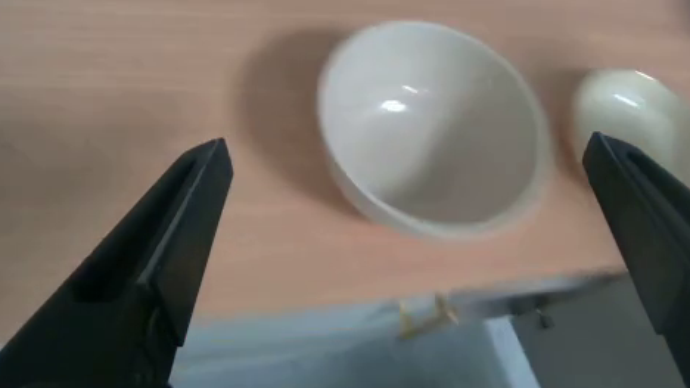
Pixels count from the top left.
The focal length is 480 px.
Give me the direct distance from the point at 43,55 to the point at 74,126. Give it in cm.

5.6 cm

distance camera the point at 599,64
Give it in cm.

41.9 cm

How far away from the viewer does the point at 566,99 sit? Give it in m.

0.385 m

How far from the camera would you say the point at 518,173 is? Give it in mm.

277 mm

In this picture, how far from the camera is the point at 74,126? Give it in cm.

28.1 cm

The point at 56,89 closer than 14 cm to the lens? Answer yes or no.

No

